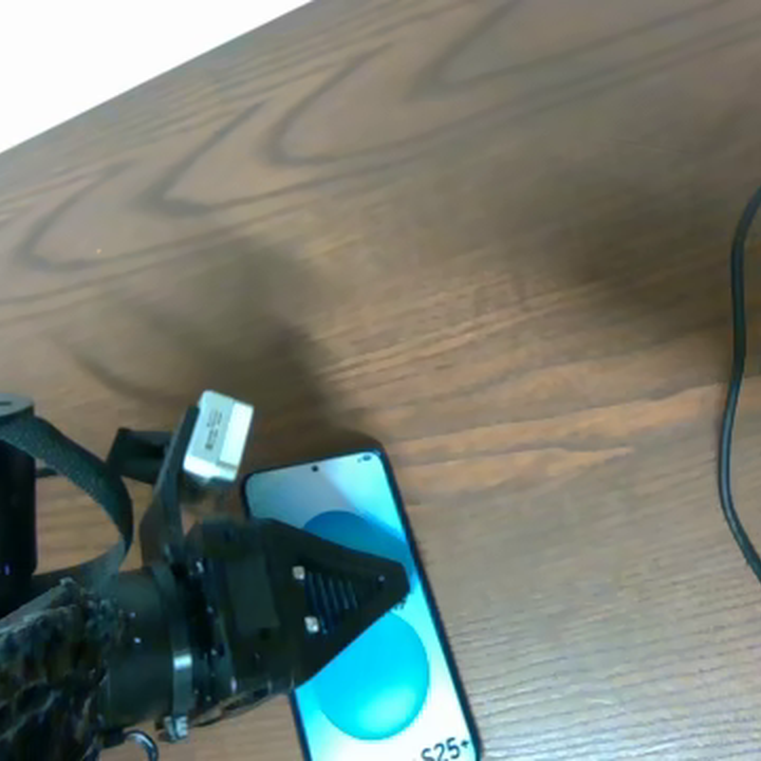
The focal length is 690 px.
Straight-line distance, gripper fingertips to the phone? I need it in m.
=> Something like 0.256 m.
